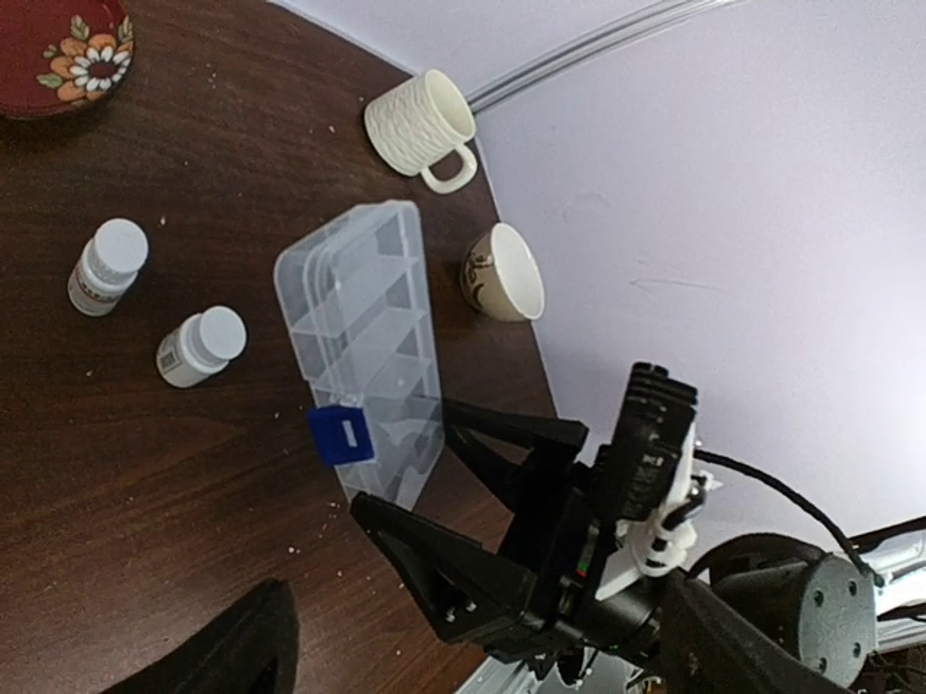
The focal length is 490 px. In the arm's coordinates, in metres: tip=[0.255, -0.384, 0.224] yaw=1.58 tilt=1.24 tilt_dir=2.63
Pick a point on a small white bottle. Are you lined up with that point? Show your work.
Small white bottle: pixel (210, 339)
Spot straight below the gripper: (142, 577)
Error right in the picture ≈ -0.014 m, after correcting for the viewing angle (in raw pixels, the point is right of the landing spot)
Error up in the picture ≈ 0.118 m
Picture right, in the arm's axes = (cos(yaw), sin(yaw)) = (cos(1.58), sin(1.58)) = (-0.009, 1.000)
Picture up, in the arm's axes = (-sin(yaw), cos(yaw)) = (-1.000, -0.009)
Move = error right × picture right + error up × picture up = -0.014 × (-0.009, 1.000) + 0.118 × (-1.000, -0.009) = (-0.118, -0.015) m
New position = tip + move = (0.255, -0.384) + (-0.118, -0.015) = (0.137, -0.399) m
Length of the move = √((-0.118)² + (-0.015)²) = 0.119 m
Lined up (within 0.02 m)? 0.119 ≥ 0.02, so no
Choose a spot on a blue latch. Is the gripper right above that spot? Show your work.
Blue latch: pixel (339, 427)
Spot straight below the gripper: (142, 577)
Error right in the picture ≈ 0.009 m
Error up in the picture ≈ 0.061 m
Picture right, in the arm's axes = (cos(yaw), sin(yaw)) = (cos(1.58), sin(1.58)) = (-0.009, 1.000)
Picture up, in the arm's axes = (-sin(yaw), cos(yaw)) = (-1.000, -0.009)
Move = error right × picture right + error up × picture up = 0.009 × (-0.009, 1.000) + 0.061 × (-1.000, -0.009) = (-0.061, 0.008) m
New position = tip + move = (0.255, -0.384) + (-0.061, 0.008) = (0.194, -0.376) m
Length of the move = √((-0.061)² + 0.008²) = 0.062 m
Lined up (within 0.02 m)? 0.062 ≥ 0.02, so no
